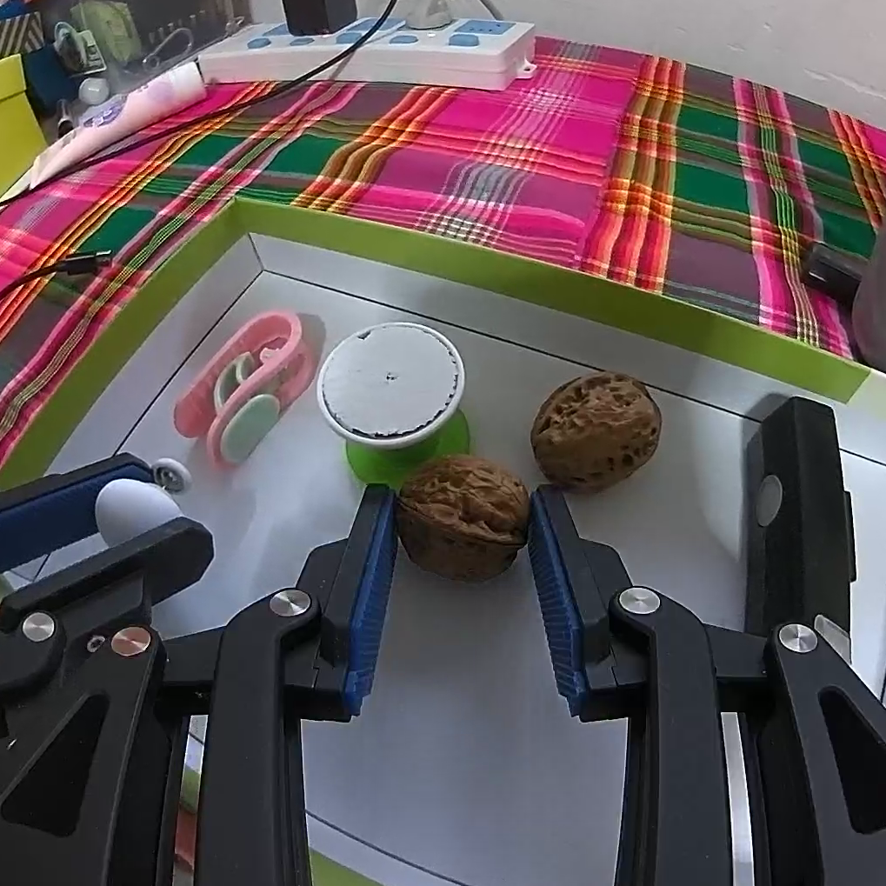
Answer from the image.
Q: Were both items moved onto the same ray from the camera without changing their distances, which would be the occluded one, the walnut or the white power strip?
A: the white power strip
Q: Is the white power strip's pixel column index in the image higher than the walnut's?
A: no
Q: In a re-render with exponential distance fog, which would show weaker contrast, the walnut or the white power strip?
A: the white power strip
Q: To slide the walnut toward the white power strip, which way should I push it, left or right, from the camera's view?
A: left
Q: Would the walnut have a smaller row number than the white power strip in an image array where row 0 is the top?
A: no
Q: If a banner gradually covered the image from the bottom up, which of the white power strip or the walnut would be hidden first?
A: the walnut
